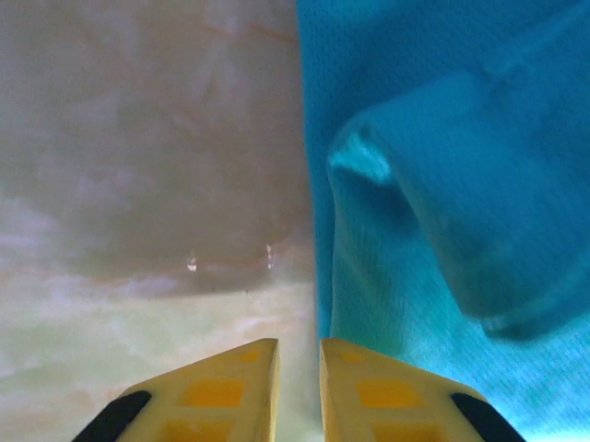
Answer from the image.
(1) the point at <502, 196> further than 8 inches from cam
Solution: No.
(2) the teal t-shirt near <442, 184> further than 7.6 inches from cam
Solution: No.
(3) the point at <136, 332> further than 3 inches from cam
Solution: Yes.
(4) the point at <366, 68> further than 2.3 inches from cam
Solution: Yes.
